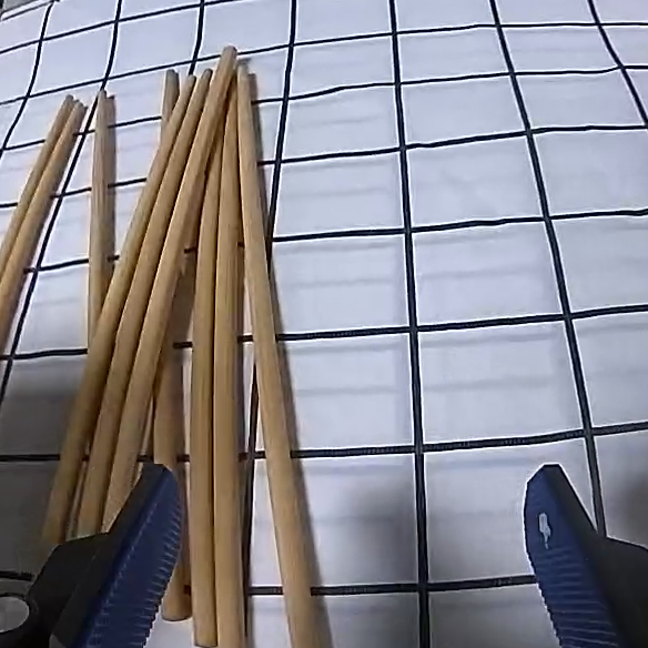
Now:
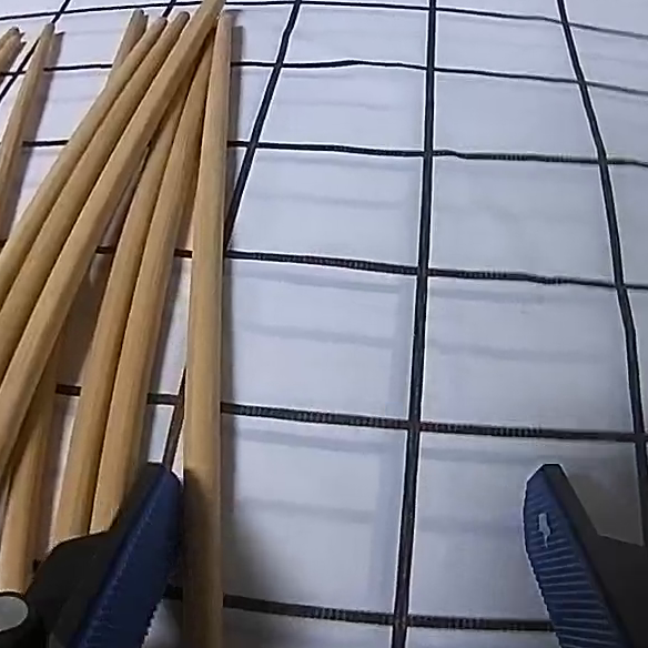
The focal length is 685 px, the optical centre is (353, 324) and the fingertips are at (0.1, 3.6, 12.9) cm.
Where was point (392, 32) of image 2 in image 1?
[366, 58]
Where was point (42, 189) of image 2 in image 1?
[136, 216]
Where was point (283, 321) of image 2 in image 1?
[318, 276]
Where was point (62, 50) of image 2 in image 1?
[117, 109]
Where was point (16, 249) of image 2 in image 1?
[125, 264]
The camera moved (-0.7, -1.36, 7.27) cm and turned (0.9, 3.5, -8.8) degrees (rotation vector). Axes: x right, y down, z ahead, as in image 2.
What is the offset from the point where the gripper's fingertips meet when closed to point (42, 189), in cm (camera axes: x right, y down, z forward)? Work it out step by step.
Same point in image 1: (136, 216)
Lens distortion: too large to triangulate
Estimated depth ≈ 16.0 cm
Right of the camera ≈ -7.9 cm
Down from the camera ≈ -3.5 cm
From the fingertips = (right, down, depth) - fingertips = (-7.9, -3.5, 16.0) - (0.1, 3.6, 12.9) = (-8.0, -7.1, 3.1) cm
Between the fingers? no
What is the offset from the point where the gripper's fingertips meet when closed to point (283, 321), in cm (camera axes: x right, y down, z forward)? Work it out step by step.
Same point in image 1: (318, 276)
Lens distortion: small
Without the rotation = (318, 276) rotated by (-0.9, -3.5, 8.8) degrees = (283, 279)
Disparity in y = 279 - 321 = -42 px
Pixels from centre = 279 - 324 = -45 px
Depth = (focal length · move down - pixels from centre · move ahead) / disparity = (685 · (-1.36) - (-45) · 7.27) / (-42) = (-931.6 - (-327.15)) / (-42) = -604.45 / (-42) = 14.4 cm
Right of the camera = (x - centre x) · depth / focal length = (283 - 353) · 14.4 / 685 = -1.5 cm
Down from the camera = (y - centre y) · depth / focal length = (321 - 324) · 14.4 / 685 = -0.1 cm
From the fingertips = (right, down, depth) - fingertips = (-1.5, -0.1, 14.4) - (0.1, 3.6, 12.9) = (-1.6, -3.7, 1.5) cm
Between the fingers? no
